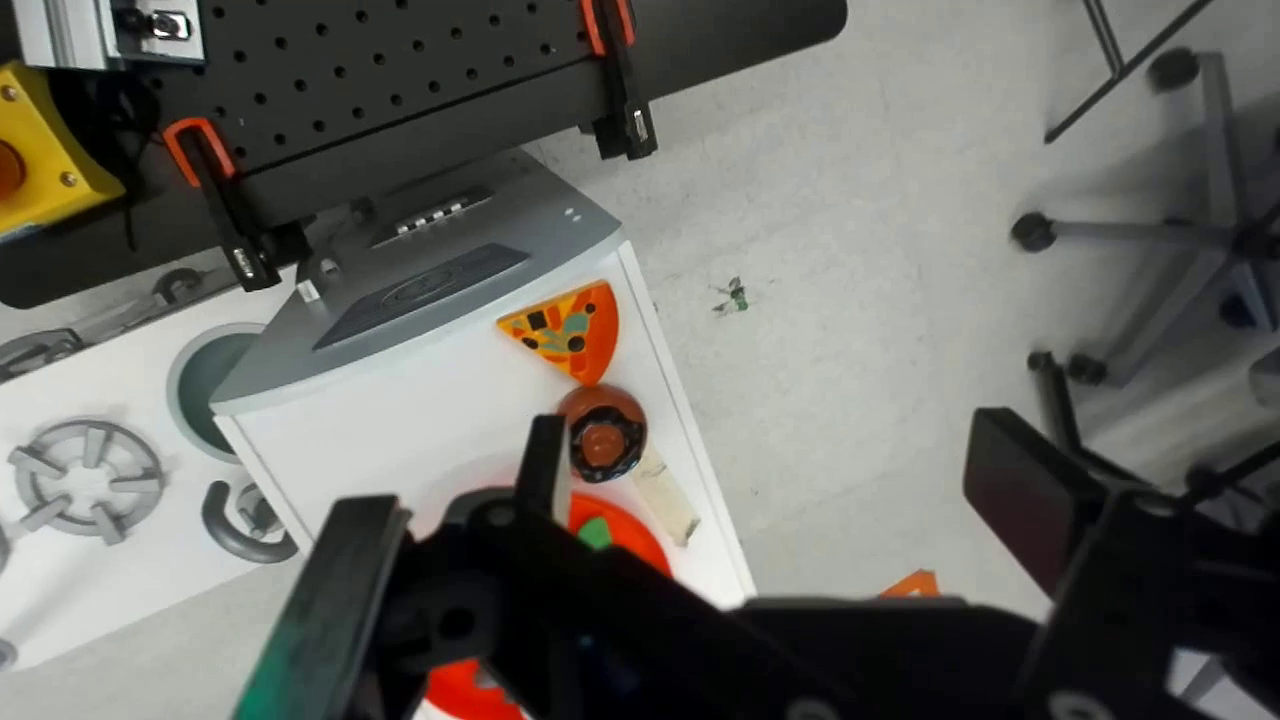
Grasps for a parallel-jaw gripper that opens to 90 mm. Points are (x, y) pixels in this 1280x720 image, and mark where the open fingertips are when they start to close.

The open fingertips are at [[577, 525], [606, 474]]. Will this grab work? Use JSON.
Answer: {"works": false, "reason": "blocked"}

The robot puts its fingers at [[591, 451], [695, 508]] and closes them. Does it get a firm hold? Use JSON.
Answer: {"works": false, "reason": "misses"}

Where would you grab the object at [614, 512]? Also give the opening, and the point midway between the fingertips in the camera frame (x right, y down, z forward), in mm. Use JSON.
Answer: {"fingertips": [[564, 487], [668, 543]], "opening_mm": 87, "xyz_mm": [-14, 104, 486]}

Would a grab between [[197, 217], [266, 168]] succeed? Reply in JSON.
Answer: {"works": true}

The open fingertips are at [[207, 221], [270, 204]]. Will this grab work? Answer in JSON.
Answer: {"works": true}

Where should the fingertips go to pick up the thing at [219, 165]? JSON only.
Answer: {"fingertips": [[197, 218], [269, 189]]}

